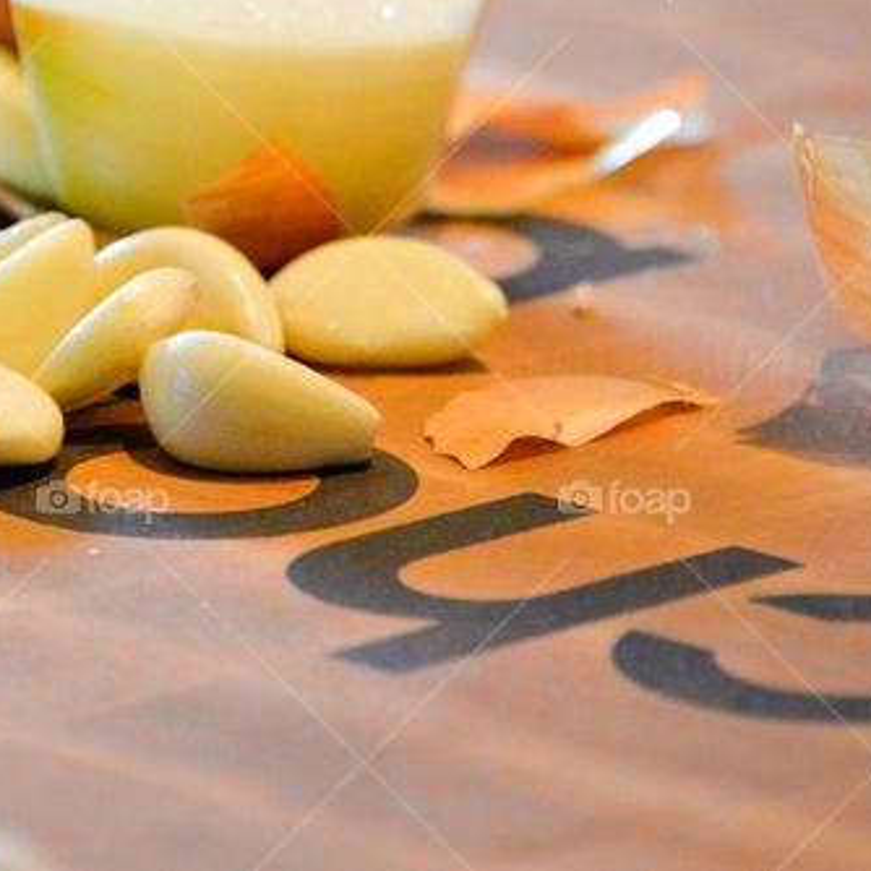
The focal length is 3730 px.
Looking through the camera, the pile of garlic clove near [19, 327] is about 16.9 in away.
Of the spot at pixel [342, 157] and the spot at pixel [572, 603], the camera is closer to the spot at pixel [572, 603].
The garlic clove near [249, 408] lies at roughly 16.2 in from the camera.
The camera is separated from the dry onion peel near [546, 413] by 16.8 in.
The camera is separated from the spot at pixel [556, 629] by 15.0 in.
